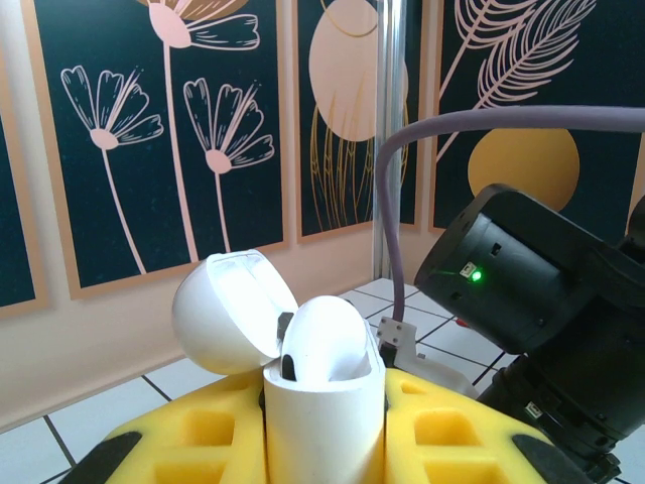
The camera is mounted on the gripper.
Question: Depth order question: does the surface at (313, 72) come after the open white case at (325, 403) going away from the camera?
Answer: Yes

Question: Q: distance between the surface at (352, 346) and the open white case at (325, 403)?
Answer: 1.5cm

Question: The surface at (555, 249) closer than 10cm to the lens?
Answer: No

Question: How far away from the viewer does the surface at (23, 186) sit?
Answer: 39.7cm

